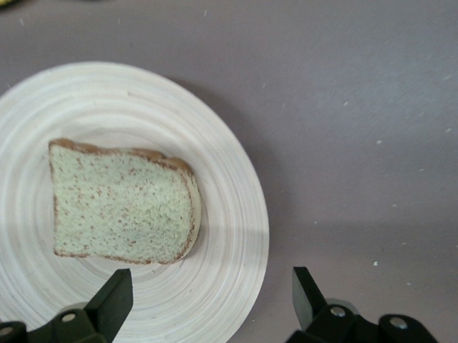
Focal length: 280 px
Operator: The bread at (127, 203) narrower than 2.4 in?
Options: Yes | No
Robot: No
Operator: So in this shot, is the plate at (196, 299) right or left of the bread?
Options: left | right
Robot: right
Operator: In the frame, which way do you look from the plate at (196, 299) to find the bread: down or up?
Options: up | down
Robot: up
